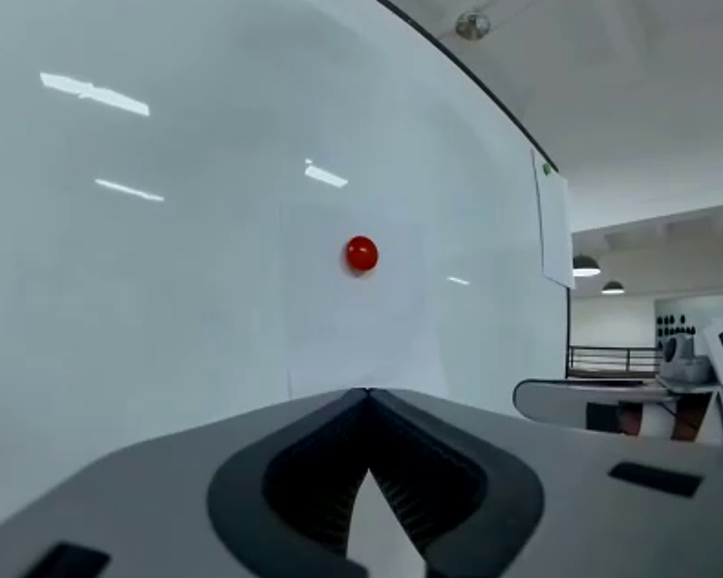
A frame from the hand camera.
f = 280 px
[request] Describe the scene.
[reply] A gripper with dark ribbed fingers points at a glossy whiteboard, where a round red magnet sits on a white sheet of paper. Ceiling lights reflect off the board. To the right is a bright indoor space with hanging lamps, a railing and some equipment.
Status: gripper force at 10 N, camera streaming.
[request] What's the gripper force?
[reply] 10 N
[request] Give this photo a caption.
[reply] A gripper faces a whiteboard with a round red magnet holding up a sheet of paper.
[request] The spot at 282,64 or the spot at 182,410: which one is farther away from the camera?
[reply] the spot at 282,64
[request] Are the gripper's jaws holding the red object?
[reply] No, it's on the whiteboard.
